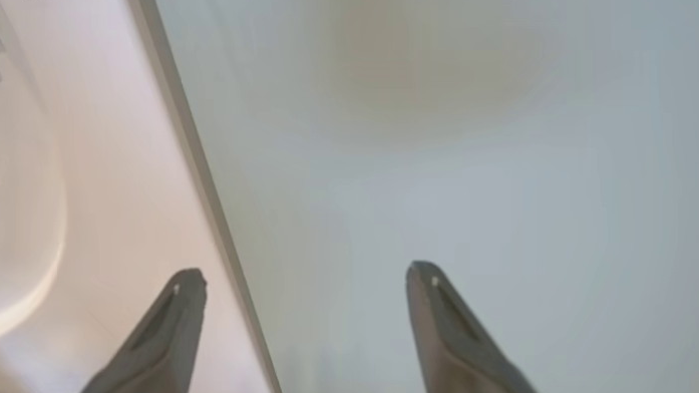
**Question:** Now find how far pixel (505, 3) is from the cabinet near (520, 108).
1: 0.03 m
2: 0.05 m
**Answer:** 2

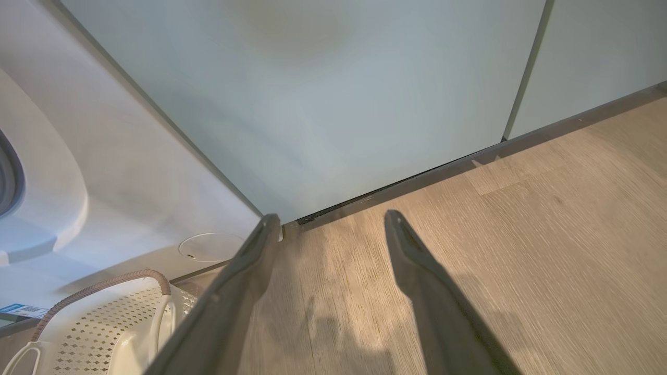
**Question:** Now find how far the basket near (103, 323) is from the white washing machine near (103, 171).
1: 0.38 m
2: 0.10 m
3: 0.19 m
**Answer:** 1

